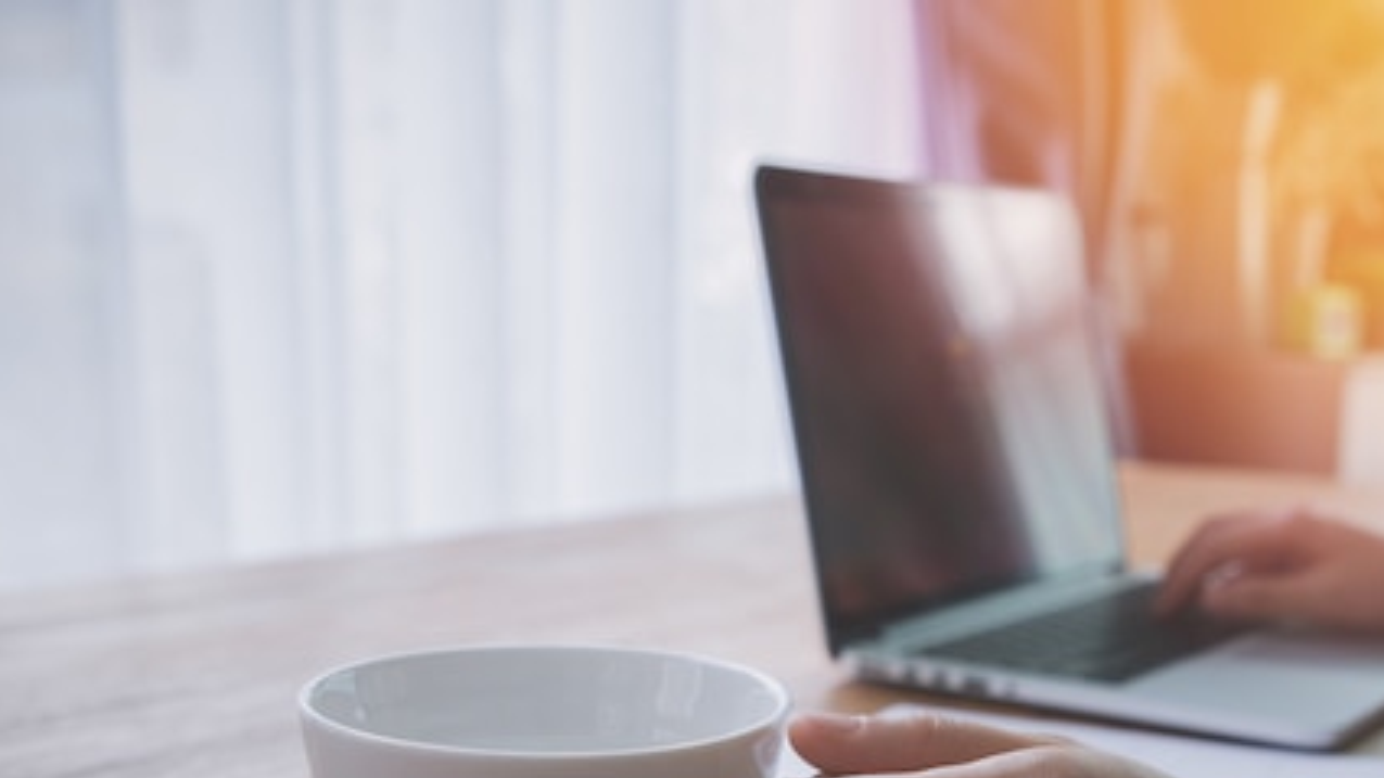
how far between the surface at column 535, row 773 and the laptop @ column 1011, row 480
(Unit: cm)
54.6 cm
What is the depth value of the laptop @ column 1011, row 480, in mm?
1054 mm
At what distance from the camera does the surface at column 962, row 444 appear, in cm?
101.3 cm
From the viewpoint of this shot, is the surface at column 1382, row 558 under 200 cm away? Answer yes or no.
Yes
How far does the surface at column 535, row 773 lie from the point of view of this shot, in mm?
541 mm
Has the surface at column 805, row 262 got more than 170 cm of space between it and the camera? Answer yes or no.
No
